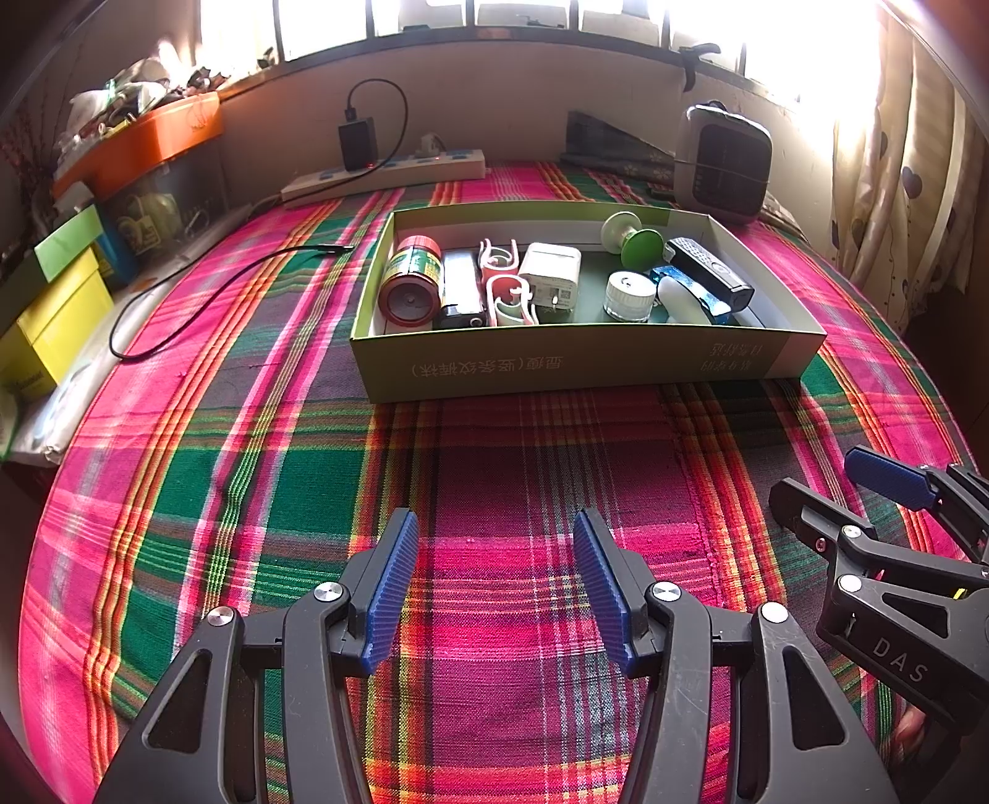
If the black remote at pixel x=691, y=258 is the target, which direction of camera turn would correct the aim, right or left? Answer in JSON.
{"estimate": "right"}
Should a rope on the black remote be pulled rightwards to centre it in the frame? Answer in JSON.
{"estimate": "no"}
